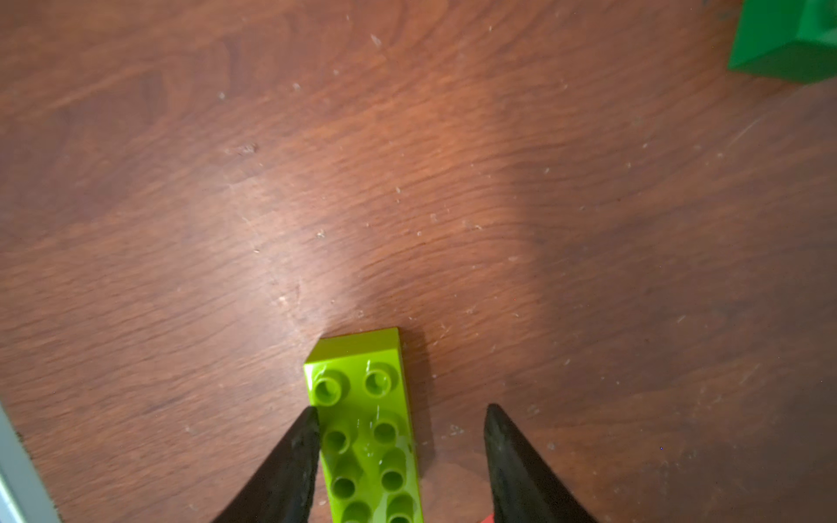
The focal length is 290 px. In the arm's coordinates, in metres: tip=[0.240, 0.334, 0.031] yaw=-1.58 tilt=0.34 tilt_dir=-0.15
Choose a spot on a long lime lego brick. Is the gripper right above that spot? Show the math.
Long lime lego brick: pixel (362, 430)
Where the gripper would land: (405, 420)
Error right in the picture ≈ -0.014 m
Error up in the picture ≈ -0.003 m
Picture right, in the arm's axes = (cos(yaw), sin(yaw)) = (cos(-1.58), sin(-1.58)) = (-0.009, -1.000)
Picture up, in the arm's axes = (-sin(yaw), cos(yaw)) = (1.000, -0.009)
Move = error right × picture right + error up × picture up = -0.014 × (-0.009, -1.000) + (-0.003) × (1.000, -0.009) = (-0.003, 0.014) m
Target = tip + move = (0.240, 0.334) + (-0.003, 0.014) = (0.237, 0.348) m
Distance to move = √((-0.003)² + 0.014²) = 0.014 m
Lined up (within 0.02 m)? 0.014 < 0.02, so yes
